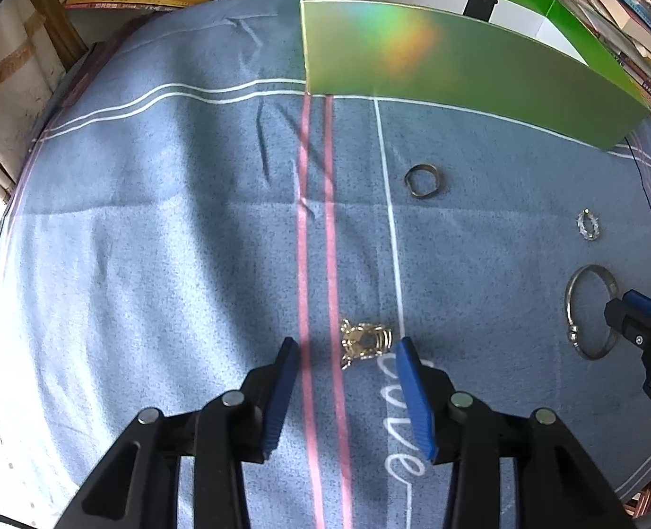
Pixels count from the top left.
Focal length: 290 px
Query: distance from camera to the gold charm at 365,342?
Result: 130 millimetres, roughly.
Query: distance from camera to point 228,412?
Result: 69 millimetres, roughly.
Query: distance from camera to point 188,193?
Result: 153 millimetres, roughly.
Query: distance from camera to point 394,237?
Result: 143 millimetres, roughly.
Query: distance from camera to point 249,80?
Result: 180 millimetres, roughly.
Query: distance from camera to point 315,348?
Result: 130 millimetres, roughly.
